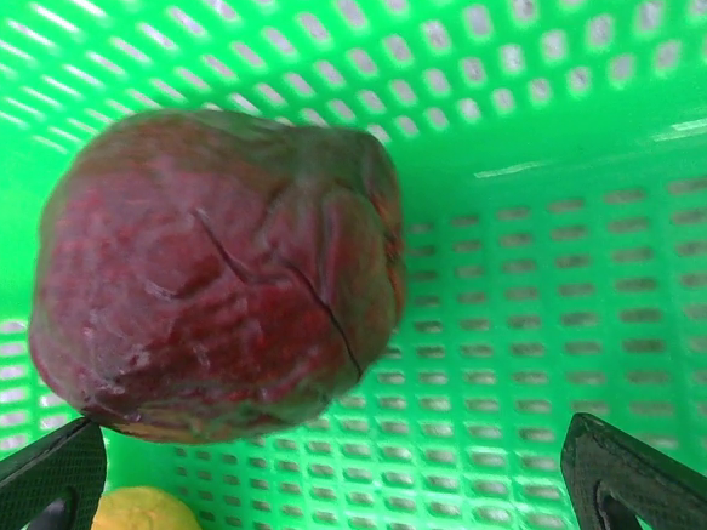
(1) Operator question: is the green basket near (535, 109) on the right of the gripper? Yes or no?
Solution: Yes
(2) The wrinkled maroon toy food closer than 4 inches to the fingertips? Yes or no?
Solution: Yes
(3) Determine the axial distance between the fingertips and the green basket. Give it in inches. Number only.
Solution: 1.6
